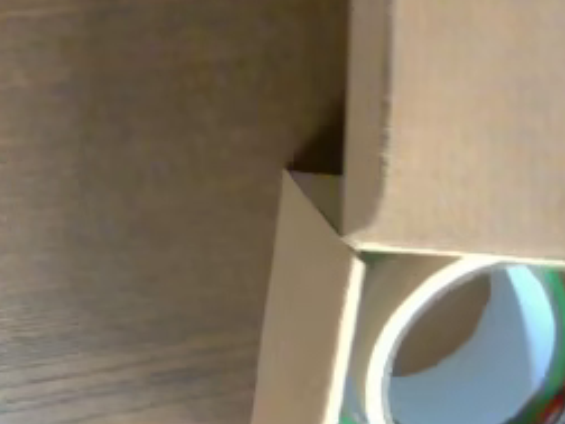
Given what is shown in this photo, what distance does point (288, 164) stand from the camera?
0.290 meters

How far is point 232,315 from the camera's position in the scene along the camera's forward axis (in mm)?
302

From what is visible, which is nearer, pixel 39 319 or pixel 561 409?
pixel 561 409

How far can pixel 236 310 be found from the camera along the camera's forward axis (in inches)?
11.91

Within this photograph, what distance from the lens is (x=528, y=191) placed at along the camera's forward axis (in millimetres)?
202

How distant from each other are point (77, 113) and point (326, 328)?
12.7 centimetres

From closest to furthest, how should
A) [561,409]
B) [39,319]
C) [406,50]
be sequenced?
1. [406,50]
2. [561,409]
3. [39,319]

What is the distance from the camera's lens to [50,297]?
288mm

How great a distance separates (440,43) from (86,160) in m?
0.141

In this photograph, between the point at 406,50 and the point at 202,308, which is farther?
the point at 202,308

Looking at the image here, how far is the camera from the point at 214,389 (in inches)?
12.22

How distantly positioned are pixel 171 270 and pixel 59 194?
2.15 inches

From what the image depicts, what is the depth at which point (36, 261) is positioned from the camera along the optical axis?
0.929 feet

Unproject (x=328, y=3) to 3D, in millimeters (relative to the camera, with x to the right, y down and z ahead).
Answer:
(16, -77, 276)

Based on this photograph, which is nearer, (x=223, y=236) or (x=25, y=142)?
(x=25, y=142)

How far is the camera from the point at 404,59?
19.7 centimetres

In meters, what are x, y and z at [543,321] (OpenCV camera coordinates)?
(0.093, 0.040, 0.286)

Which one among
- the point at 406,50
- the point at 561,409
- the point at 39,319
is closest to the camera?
the point at 406,50

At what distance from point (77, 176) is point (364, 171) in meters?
0.127

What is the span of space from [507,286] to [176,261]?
0.432 ft

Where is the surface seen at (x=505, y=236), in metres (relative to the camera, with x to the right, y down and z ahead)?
(0.056, 0.006, 0.200)

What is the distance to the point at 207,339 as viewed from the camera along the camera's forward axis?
30.4 centimetres

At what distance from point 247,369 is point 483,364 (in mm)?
95
